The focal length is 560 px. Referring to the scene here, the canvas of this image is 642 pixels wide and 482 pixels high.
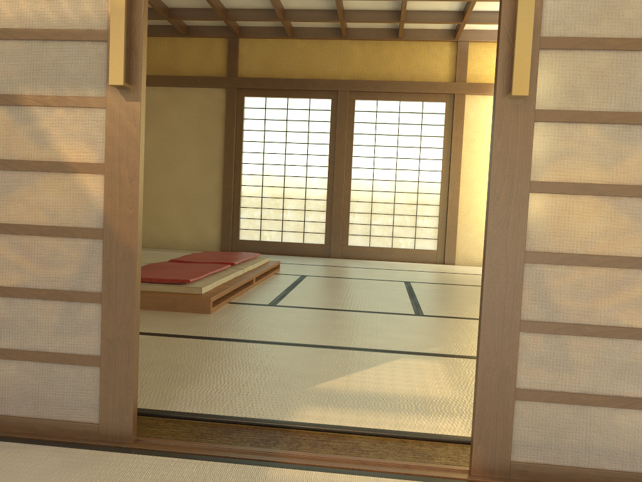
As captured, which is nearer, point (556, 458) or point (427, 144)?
point (556, 458)

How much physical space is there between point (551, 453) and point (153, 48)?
754 centimetres

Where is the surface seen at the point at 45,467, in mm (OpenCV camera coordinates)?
(-697, 574, 1407)

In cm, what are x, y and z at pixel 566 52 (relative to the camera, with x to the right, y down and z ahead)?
(62, -47, 140)

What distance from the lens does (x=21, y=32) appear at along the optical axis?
60.5 inches

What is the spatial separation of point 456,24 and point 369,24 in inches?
42.7

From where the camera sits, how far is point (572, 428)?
1.45 meters

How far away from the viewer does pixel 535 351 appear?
1.45m

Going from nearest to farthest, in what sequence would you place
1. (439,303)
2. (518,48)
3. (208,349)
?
(518,48) < (208,349) < (439,303)

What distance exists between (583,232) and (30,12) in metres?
1.60

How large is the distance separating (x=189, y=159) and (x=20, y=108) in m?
6.24

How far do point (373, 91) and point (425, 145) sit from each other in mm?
979

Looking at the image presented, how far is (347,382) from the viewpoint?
86.8 inches

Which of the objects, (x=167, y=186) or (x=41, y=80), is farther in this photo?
(x=167, y=186)

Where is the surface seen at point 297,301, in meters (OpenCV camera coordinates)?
(-0.17, 0.43, 3.99)

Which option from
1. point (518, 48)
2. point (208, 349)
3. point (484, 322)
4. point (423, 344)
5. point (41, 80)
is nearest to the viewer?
point (518, 48)

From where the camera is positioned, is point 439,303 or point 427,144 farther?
point 427,144

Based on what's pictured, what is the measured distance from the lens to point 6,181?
157 centimetres

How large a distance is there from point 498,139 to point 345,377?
4.04 ft

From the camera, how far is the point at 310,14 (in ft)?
21.9

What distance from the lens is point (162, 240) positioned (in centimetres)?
777

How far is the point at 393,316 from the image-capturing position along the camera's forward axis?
360cm

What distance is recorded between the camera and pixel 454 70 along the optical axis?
285 inches
